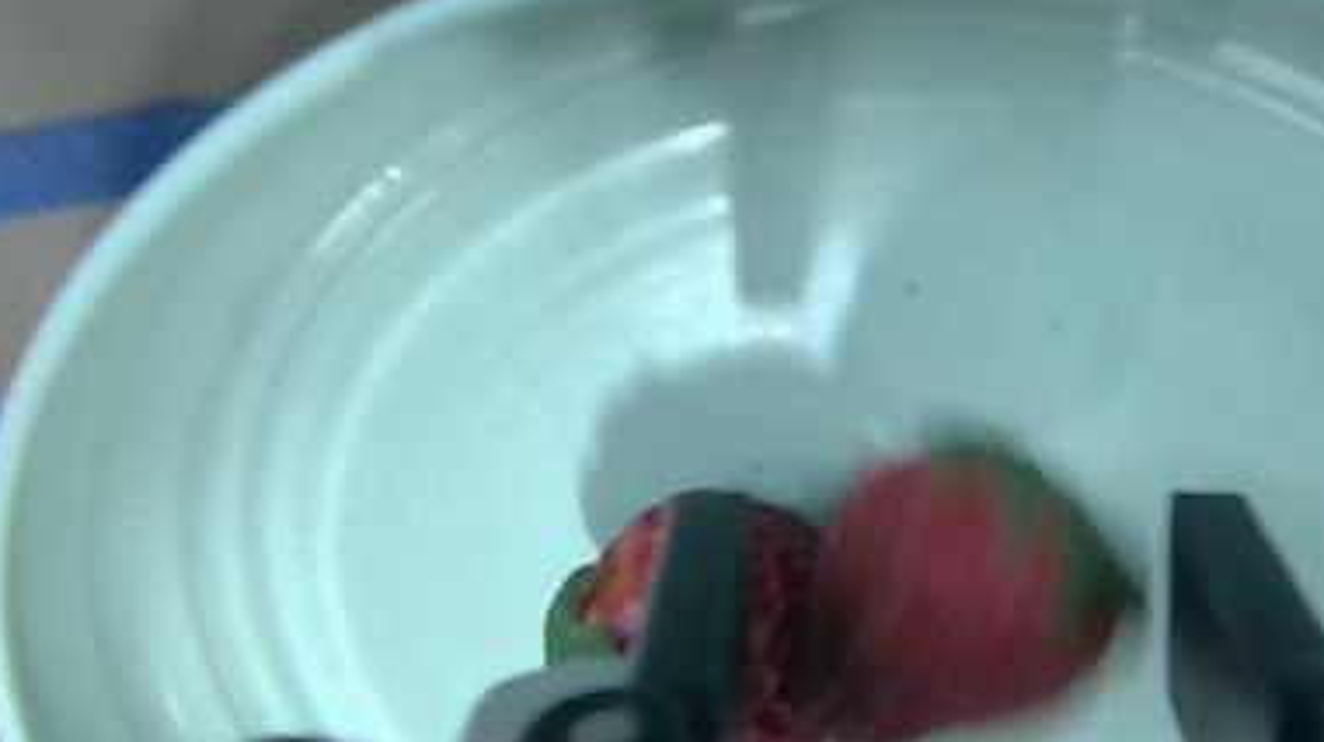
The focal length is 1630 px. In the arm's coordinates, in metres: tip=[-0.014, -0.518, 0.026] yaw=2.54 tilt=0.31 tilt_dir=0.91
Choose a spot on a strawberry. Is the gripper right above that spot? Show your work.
Strawberry: pixel (970, 593)
Going straight down, the gripper lands at: (962, 568)
Offset right in the image: about 0.000 m
Offset up in the image: about -0.002 m
Image right, in the arm's axes = (cos(yaw), sin(yaw)) = (cos(2.54), sin(2.54)) = (-0.824, 0.566)
Image up, in the arm's axes = (-sin(yaw), cos(yaw)) = (-0.566, -0.824)
Move = offset right * image right + offset up * image up = 0.000 * (-0.824, 0.566) + (-0.002) * (-0.566, -0.824) = (0.001, 0.002) m
Goal = tip + move = (-0.014, -0.518) + (0.001, 0.002) = (-0.013, -0.516) m
Length of the move = sqrt(0.001^2 + 0.002^2) = 0.002 m
Lined up (within 0.02 m)? 0.002 < 0.02, so yes
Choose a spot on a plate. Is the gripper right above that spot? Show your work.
Plate: pixel (761, 193)
Going straight down, the gripper lands at: (962, 568)
Offset right in the image: about -0.020 m
Offset up in the image: about 0.033 m
Image right, in the arm's axes = (cos(yaw), sin(yaw)) = (cos(2.54), sin(2.54)) = (-0.824, 0.566)
Image up, in the arm's axes = (-sin(yaw), cos(yaw)) = (-0.566, -0.824)
Move = offset right * image right + offset up * image up = -0.020 * (-0.824, 0.566) + 0.033 * (-0.566, -0.824) = (-0.002, -0.039) m
Goal = tip + move = (-0.014, -0.518) + (-0.002, -0.039) = (-0.016, -0.557) m
Length of the move = sqrt((-0.002)^2 + (-0.039)^2) = 0.039 m
Lined up (within 0.02 m)? 0.039 >= 0.02, so no
